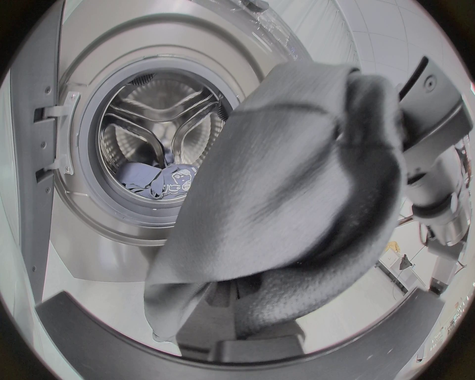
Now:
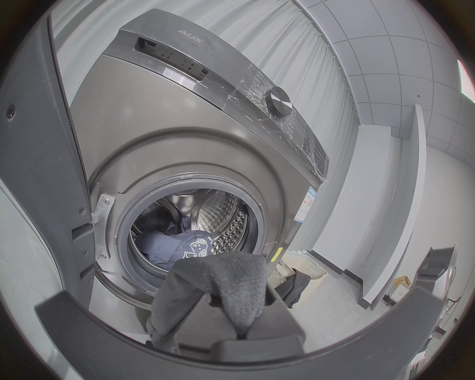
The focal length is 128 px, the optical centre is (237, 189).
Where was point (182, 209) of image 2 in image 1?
[164, 142]
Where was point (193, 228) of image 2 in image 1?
[176, 162]
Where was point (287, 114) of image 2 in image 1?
[264, 9]
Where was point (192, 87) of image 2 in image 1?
out of view
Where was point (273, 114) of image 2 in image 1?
[248, 8]
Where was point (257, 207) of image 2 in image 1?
[237, 101]
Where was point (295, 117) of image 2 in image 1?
[277, 20]
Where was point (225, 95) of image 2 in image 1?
out of view
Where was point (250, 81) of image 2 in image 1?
out of view
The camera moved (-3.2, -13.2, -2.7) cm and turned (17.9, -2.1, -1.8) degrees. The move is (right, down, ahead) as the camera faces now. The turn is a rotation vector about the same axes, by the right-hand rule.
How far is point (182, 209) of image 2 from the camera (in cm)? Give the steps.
Match in image 1: (164, 142)
Lens distortion: too large to triangulate
Estimated depth ≈ 48.8 cm
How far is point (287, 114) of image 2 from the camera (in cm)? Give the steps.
Match in image 1: (264, 9)
Lens distortion: too large to triangulate
Estimated depth ≈ 21.4 cm
